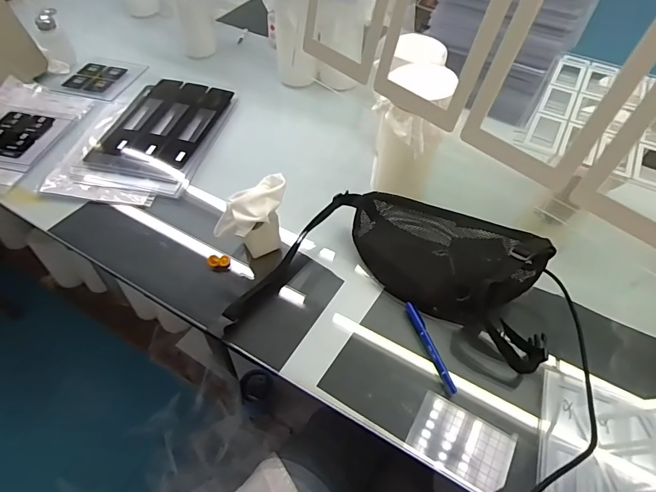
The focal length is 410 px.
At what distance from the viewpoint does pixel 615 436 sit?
528mm

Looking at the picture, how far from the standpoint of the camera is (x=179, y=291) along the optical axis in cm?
74.2

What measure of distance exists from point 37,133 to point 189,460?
868 millimetres

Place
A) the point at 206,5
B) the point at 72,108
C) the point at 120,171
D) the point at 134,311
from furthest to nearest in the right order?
the point at 134,311 → the point at 206,5 → the point at 72,108 → the point at 120,171

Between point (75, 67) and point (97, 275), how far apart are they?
2.155 ft

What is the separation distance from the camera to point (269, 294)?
66.3cm

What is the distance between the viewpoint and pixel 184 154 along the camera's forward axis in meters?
0.844

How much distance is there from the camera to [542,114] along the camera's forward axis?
0.576 meters

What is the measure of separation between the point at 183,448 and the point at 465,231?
89.3 cm

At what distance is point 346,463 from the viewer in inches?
25.86

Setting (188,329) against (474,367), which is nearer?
(474,367)

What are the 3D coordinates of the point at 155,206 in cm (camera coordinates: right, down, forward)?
(-33.6, -7.7, 79.2)

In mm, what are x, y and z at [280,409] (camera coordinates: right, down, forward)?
(-124, 427, 1072)

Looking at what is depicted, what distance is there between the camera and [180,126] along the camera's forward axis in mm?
910

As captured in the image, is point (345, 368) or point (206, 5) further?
point (206, 5)

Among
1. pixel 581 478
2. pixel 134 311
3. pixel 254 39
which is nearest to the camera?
pixel 581 478

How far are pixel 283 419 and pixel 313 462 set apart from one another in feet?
1.545

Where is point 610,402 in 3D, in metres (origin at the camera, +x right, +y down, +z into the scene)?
(0.378, 0.209, 0.561)

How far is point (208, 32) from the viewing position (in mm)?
1124

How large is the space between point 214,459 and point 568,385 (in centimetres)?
75.1

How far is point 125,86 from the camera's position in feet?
3.460

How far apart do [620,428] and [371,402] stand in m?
0.316

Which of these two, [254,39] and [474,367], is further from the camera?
[254,39]
